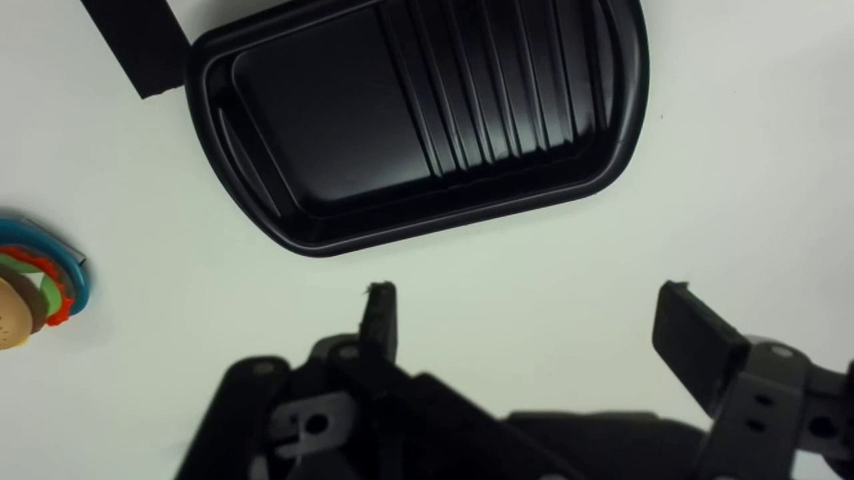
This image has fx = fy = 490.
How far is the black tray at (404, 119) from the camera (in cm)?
28.3
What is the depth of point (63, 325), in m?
0.435
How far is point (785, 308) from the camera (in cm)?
36.8
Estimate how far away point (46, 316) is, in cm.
38.7
